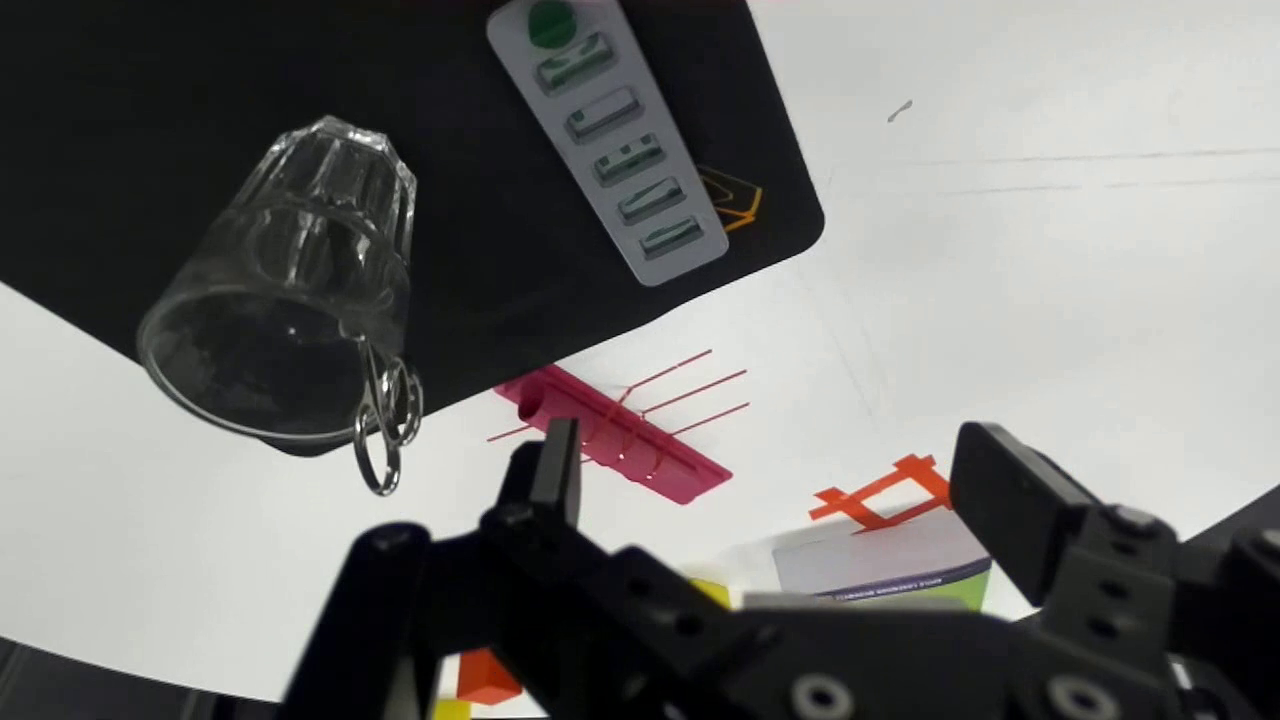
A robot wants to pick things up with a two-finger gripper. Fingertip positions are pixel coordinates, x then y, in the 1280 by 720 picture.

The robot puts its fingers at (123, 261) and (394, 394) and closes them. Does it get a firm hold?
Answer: No

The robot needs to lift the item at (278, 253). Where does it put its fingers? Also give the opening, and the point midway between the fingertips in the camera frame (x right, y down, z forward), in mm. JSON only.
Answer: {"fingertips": [[129, 339], [415, 332]], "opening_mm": 90, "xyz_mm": [-116, -8, 225]}

